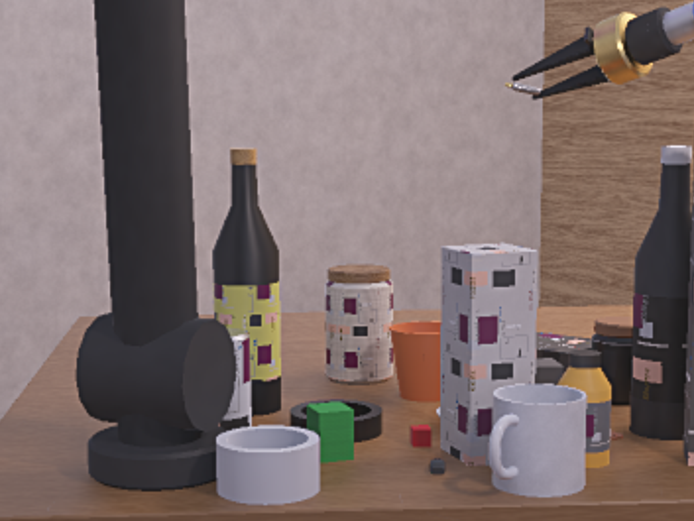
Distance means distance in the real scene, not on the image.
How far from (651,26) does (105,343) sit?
770 mm

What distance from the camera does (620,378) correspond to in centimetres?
148.9

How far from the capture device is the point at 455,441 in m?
1.283

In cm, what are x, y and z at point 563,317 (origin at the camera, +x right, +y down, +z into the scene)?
(34.9, 9.3, 210.3)

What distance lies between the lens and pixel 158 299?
46.39 inches

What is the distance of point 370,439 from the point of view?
135.4cm

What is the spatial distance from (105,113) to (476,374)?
1.405ft

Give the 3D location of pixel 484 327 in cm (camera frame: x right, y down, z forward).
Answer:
(13.1, 6.4, 124.0)

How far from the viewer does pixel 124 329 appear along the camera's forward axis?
46.80 inches

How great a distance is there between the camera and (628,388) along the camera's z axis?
149.0cm

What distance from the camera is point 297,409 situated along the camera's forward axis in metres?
1.387

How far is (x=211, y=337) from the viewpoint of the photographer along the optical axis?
1.206 metres
